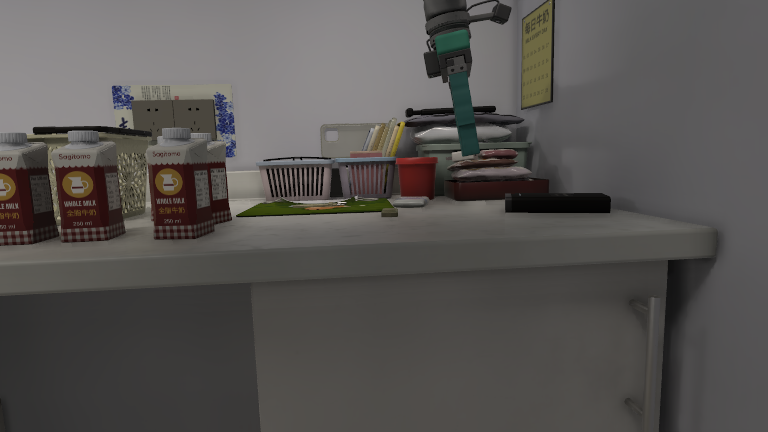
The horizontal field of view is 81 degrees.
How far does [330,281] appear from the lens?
512mm

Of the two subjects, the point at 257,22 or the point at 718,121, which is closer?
the point at 718,121

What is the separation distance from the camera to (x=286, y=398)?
0.53 m

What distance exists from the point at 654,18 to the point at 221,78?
0.82 m

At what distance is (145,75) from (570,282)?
0.95 metres

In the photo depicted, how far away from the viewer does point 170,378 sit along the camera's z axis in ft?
3.54

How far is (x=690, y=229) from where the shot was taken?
51.0 cm

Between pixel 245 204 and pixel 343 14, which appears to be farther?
pixel 343 14

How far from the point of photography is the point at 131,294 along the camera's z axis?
104.3 centimetres

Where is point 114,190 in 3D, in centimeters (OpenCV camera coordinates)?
(-33.5, -3.2, 56.3)

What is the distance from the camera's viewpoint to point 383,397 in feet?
1.76

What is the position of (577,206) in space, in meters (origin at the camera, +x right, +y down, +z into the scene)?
(0.280, -0.014, 0.657)

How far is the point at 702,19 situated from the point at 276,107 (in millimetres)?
788

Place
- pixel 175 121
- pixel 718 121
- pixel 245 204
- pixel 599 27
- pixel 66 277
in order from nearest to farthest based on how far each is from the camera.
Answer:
pixel 66 277 < pixel 718 121 < pixel 599 27 < pixel 245 204 < pixel 175 121

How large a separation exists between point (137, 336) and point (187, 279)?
739 mm

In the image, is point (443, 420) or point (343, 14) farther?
point (343, 14)

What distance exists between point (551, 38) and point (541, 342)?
61.4 centimetres

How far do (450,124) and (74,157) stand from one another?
2.341 ft

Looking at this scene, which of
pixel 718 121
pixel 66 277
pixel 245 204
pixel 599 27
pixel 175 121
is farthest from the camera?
pixel 175 121

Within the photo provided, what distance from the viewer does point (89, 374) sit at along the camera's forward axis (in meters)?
1.06

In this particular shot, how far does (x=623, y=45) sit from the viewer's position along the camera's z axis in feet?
2.20

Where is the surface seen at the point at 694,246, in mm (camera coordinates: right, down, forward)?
(349, 34, 510)

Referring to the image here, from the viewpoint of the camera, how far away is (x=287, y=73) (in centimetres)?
101.5
